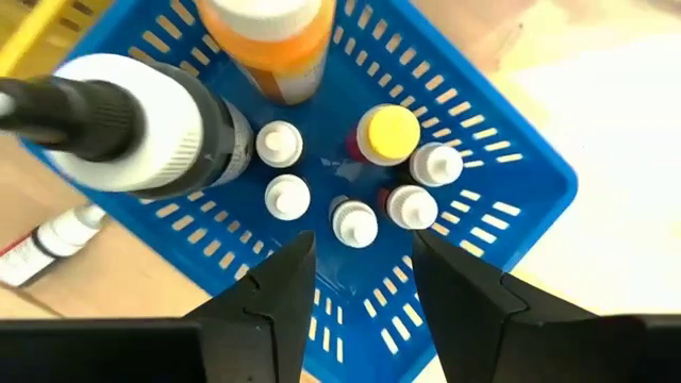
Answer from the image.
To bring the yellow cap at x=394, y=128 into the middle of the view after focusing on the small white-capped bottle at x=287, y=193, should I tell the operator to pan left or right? right
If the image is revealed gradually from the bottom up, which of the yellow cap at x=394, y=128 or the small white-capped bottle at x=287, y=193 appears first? the small white-capped bottle
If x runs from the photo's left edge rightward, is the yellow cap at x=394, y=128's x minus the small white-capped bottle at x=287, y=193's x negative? no
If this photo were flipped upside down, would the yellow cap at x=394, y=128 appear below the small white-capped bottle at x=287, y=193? yes
